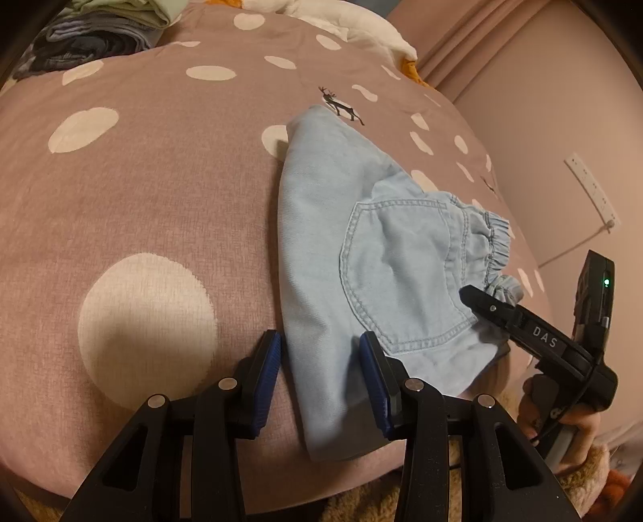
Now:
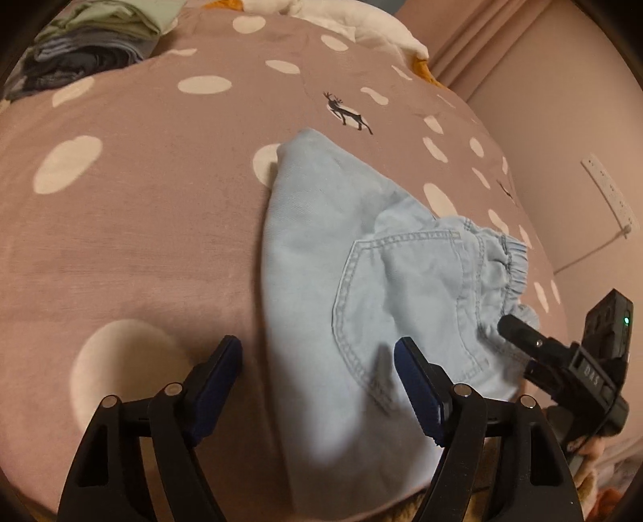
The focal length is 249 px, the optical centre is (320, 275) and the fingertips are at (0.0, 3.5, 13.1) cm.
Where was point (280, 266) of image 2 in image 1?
[295, 213]
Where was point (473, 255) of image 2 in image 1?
[458, 224]
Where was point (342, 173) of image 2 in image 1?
[348, 143]
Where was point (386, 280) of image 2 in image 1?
[383, 236]
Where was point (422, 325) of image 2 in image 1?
[417, 275]
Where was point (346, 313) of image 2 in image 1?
[350, 261]
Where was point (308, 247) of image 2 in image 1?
[320, 200]
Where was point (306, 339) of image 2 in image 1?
[318, 277]
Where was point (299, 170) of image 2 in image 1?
[311, 138]
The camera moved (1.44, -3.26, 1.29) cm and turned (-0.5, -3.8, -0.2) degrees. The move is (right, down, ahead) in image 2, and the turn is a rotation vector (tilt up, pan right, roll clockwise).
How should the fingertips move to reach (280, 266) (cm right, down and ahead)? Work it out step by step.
Same point in image 1: (295, 213)
Lens distortion: small
Corrected for the turn = (295, 213) rotated by (0.5, 3.8, 0.2) degrees = (312, 211)
Parallax in y = 211 - 266 = -55 px
Pixels from centre = 211 - 275 = -64 px
Depth = (focal length * move down - pixels from centre * move ahead) / parallax = (249 * (-3.26) - (-64) * 1.29) / (-55) = (-811.74 - (-82.56)) / (-55) = -729.18 / (-55) = 13.3 cm
Right of the camera = (x - centre x) * depth / focal length = (280 - 320) * 13.3 / 249 = -2.1 cm
Down from the camera = (y - centre y) * depth / focal length = (266 - 275) * 13.3 / 249 = -0.5 cm
From the fingertips = (right, down, depth) - fingertips = (-2.1, -0.5, 13.3) - (0.0, 3.5, 13.1) = (-2.1, -4.0, 0.2) cm
Between the fingers? no
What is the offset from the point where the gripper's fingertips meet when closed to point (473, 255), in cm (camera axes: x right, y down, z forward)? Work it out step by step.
Same point in image 1: (458, 224)
Lens distortion: too large to triangulate
Estimated depth ≈ 16.8 cm
Right of the camera ≈ 12.0 cm
Down from the camera ≈ -1.6 cm
From the fingertips = (right, down, depth) - fingertips = (12.0, -1.6, 16.8) - (0.0, 3.5, 13.1) = (12.0, -5.1, 3.7) cm
Between the fingers? no
